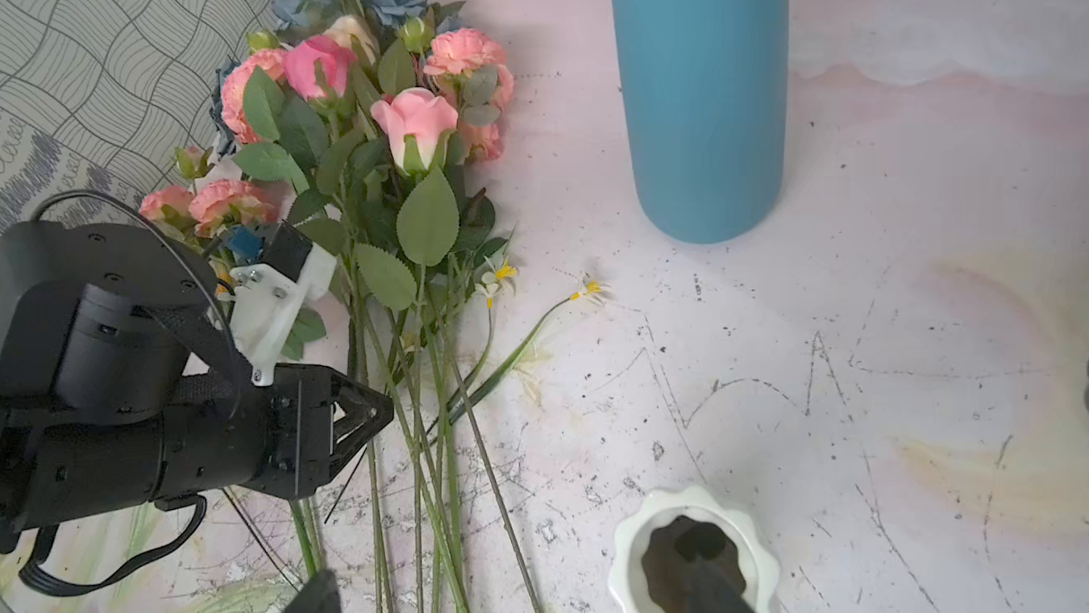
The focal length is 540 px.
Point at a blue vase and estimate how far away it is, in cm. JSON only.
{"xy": [700, 4], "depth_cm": 22.4}
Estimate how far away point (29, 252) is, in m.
0.195
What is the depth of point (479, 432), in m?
0.402
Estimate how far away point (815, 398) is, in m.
0.333
